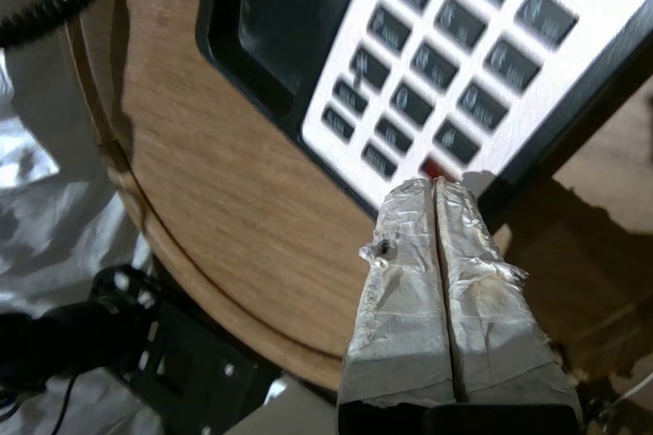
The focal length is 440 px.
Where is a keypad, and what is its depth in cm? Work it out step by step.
Pixel: (432, 64)
Opposite edges: (415, 52), (451, 80)
Apparent size = √((451 − 415)² + (80 − 52)²) = 46 px
Actual size ≈ 1.4 cm
Depth = focal length × actual size ÷ apparent size = 440 × 1.4 ÷ 46 = 13.4 cm
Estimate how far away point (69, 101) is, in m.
0.56
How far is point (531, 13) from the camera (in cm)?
11.6
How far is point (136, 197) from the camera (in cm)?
29.1
